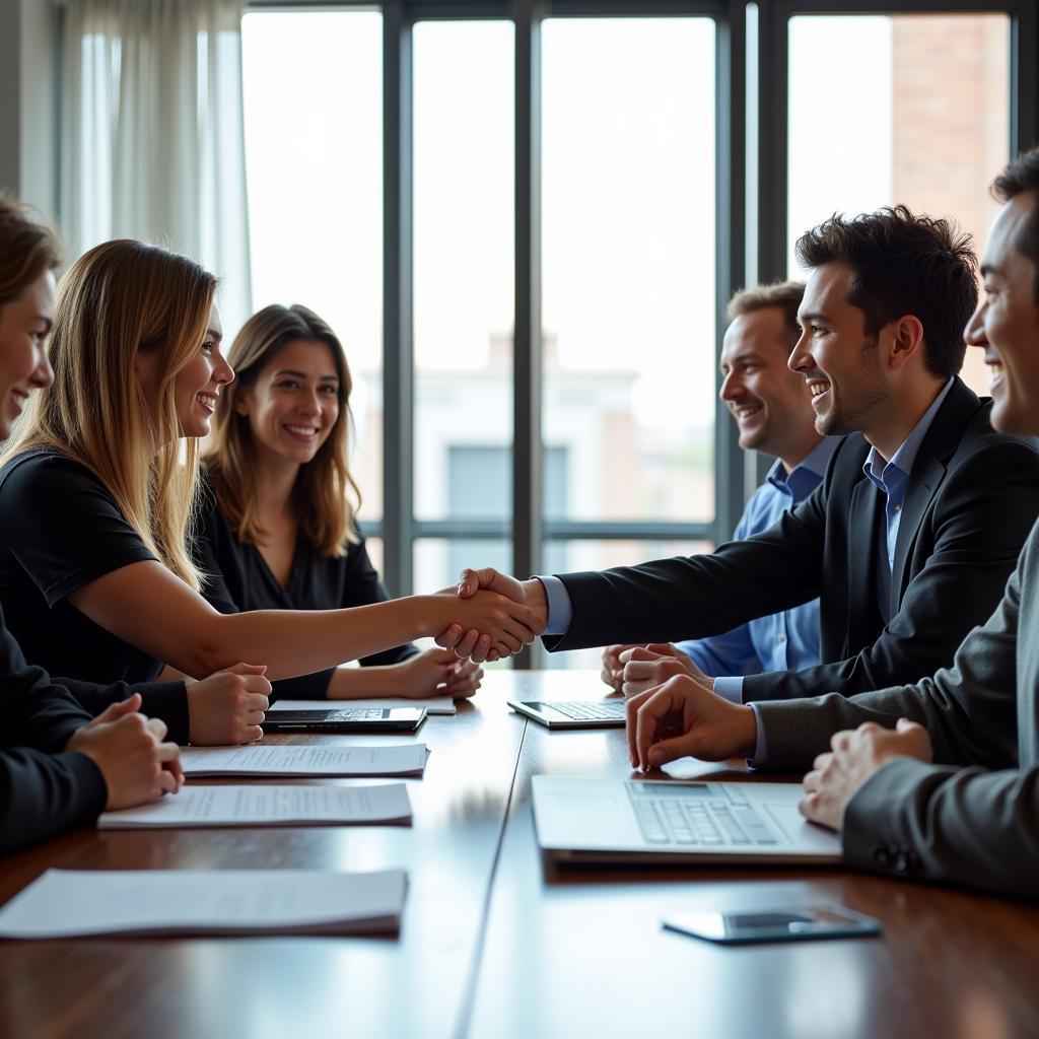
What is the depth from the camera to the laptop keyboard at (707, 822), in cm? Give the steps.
Opposite edges: (638, 825), (782, 833)
Real span across the line of sight ≈ 15.4 cm
Span in pixels = √((782 − 638)² + (833 − 825)²) = 144 px
Focal length ≈ 1170 px
Distance = focal length × real span / span in pixels = 1170 × 15.4 / 144 = 125.1 cm
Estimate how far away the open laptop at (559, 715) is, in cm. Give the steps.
Opposite edges: (510, 708), (625, 707)
Real span across the line of sight ≈ 19.6 cm
Span in pixels = √((625 − 510)² + (708 − 707)²) = 115 px
Distance = focal length × real span / span in pixels = 1170 × 19.6 / 115 = 199.4 cm
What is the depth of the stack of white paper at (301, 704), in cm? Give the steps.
Opposite edges: (270, 707), (455, 705)
Real span across the line of sight ≈ 33.9 cm
Span in pixels = √((455 − 270)² + (707 − 705)²) = 185 px
Distance = focal length × real span / span in pixels = 1170 × 33.9 / 185 = 214.4 cm
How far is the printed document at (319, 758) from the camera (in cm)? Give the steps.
Opposite edges: (180, 761), (427, 760)
Real span across the line of sight ≈ 33.6 cm
Span in pixels = √((427 − 180)² + (761 − 760)²) = 247 px
Distance = focal length × real span / span in pixels = 1170 × 33.6 / 247 = 159.2 cm
